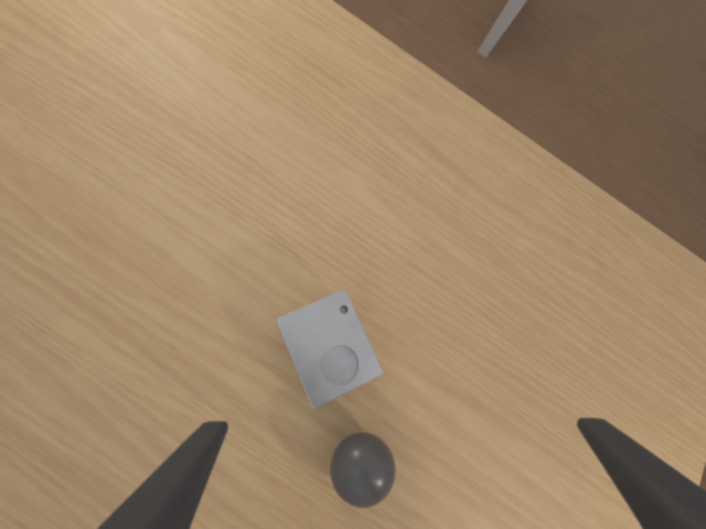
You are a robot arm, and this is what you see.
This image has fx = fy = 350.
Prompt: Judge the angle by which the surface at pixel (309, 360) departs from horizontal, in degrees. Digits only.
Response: 0

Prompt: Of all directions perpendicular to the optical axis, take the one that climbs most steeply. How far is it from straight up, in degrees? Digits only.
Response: 72

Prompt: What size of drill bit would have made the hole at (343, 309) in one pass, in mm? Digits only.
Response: 8

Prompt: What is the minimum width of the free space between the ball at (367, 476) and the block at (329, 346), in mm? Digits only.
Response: 39

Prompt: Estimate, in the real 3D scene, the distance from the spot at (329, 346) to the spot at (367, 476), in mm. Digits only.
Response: 112

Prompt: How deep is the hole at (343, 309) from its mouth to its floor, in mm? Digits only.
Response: 12

